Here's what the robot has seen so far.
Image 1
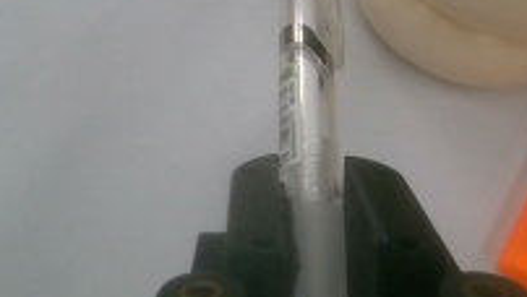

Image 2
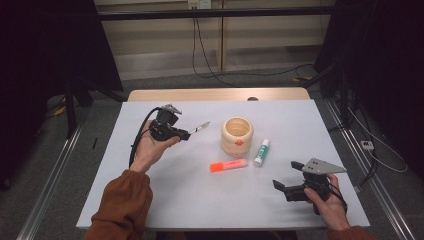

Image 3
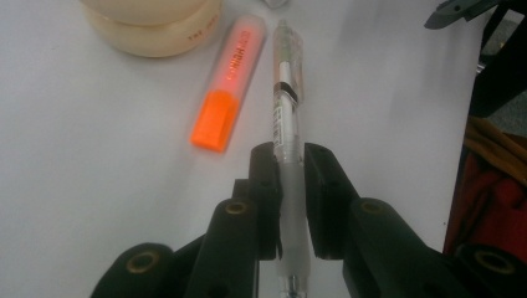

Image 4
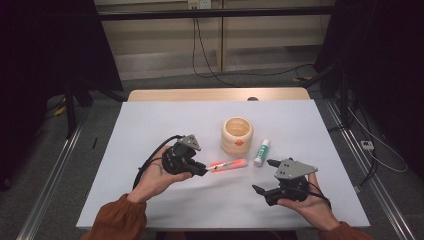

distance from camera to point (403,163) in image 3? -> 8.2 in
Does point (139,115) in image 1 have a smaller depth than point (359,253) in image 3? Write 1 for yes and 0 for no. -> 0
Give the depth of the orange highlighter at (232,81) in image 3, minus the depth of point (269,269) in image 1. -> 4.7 in
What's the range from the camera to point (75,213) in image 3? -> 6.5 in
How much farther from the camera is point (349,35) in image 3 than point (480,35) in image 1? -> 1.5 in
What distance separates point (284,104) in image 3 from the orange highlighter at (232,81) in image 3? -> 4.2 in
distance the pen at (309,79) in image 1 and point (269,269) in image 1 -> 1.4 in
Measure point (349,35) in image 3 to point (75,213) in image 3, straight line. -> 10.0 in
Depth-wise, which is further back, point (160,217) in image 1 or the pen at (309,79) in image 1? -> point (160,217) in image 1
